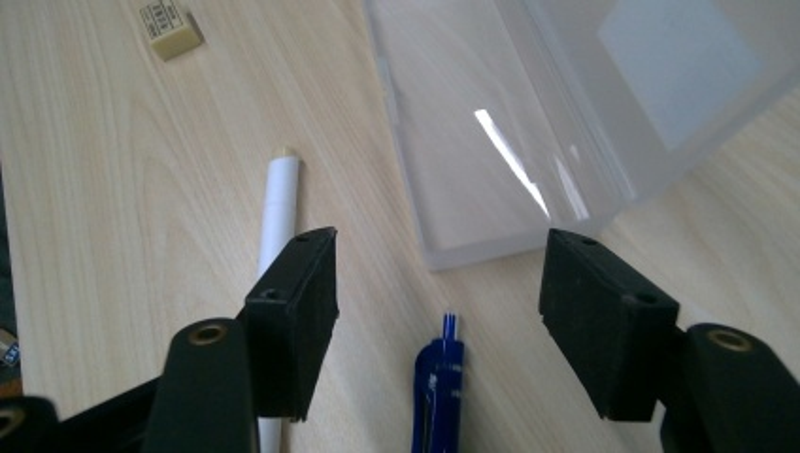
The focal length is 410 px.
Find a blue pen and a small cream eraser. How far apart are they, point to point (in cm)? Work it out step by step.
Blue pen: pixel (436, 391), depth: about 13.1 cm
Small cream eraser: pixel (170, 29), depth: about 21.2 cm
Offset across the image: about 20.3 cm
Depth offset = 21.2 - 13.1 = 8.1 cm
Total distance = sqrt(offset across the image^2 + depth offset^2) = sqrt(20.3^2 + 8.1^2) = 21.9 cm
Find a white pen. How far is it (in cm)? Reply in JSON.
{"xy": [278, 212], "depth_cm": 16.3}
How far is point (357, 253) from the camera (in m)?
0.163
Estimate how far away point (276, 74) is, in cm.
20.8
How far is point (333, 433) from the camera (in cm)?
13.8
